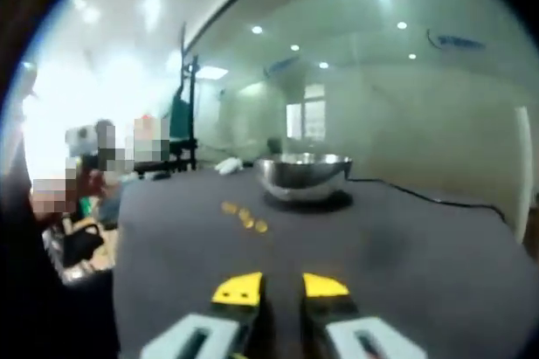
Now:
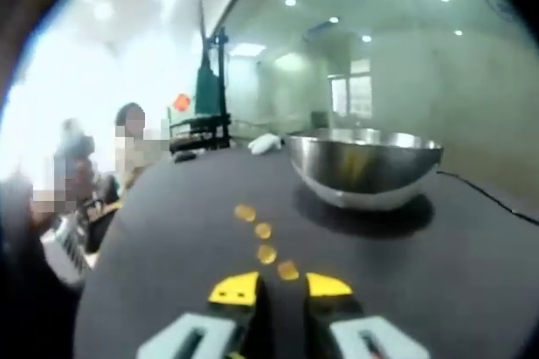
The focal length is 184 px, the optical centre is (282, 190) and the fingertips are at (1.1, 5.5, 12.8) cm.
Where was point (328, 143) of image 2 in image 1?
[281, 164]
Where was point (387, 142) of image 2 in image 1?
[319, 161]
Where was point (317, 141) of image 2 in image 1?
[275, 163]
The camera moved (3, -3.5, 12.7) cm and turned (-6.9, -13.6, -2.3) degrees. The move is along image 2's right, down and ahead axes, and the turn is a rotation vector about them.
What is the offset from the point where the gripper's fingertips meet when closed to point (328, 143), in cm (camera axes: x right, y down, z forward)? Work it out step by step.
In image 1: (281, 164)
Lens distortion: small
With the camera's turn undone = (281, 164) rotated by (6.9, 13.6, 2.3) degrees = (328, 141)
Parallax in y = 141 - 143 = -2 px, too small to triangulate
Estimated depth ≈ 14.1 cm
Right of the camera ≈ 3.7 cm
Down from the camera ≈ -3.8 cm
Offset = (right, down, depth) - fingertips = (3.7, -3.8, 14.1) - (1.1, 5.5, 12.8) = (2.6, -9.3, 1.3) cm
Would the fingertips close on that exact spot? no
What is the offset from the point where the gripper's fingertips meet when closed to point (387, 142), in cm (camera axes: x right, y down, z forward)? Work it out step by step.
In image 1: (319, 161)
Lens distortion: too large to triangulate
Estimated depth ≈ 25.7 cm
Right of the camera ≈ 17.1 cm
Down from the camera ≈ -7.8 cm
Offset = (right, down, depth) - fingertips = (17.1, -7.8, 25.7) - (1.1, 5.5, 12.8) = (16.0, -13.3, 12.9) cm
Would the fingertips close on that exact spot? no
